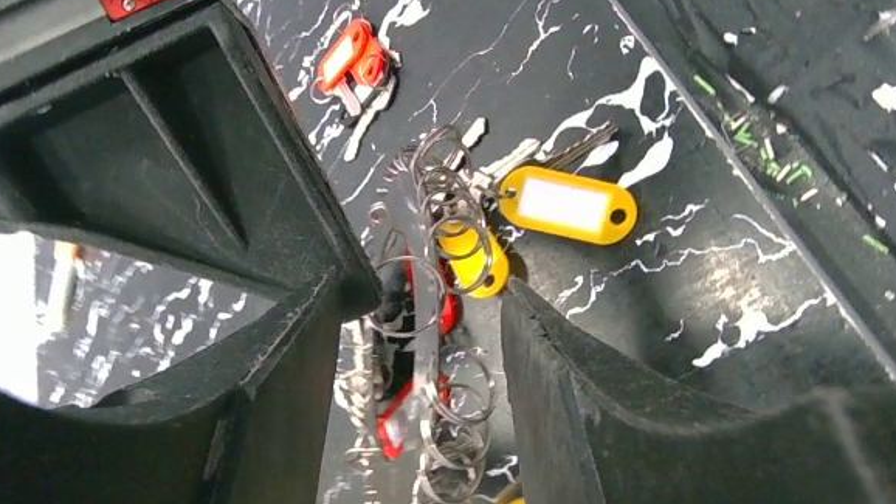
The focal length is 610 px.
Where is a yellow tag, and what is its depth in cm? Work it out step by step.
Location: (544, 200)
Opposite edges: (501, 190), (635, 220)
Size in pixels = √((635 − 501)² + (220 − 190)²) = 137 px
Actual size ≈ 5.3 cm
Distance from the camera = focal length × actual size ÷ size in pixels = 610 × 5.3 ÷ 137 = 23.6 cm
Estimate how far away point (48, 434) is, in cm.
4.0
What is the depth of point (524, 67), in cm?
25.9
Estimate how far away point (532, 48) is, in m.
0.26
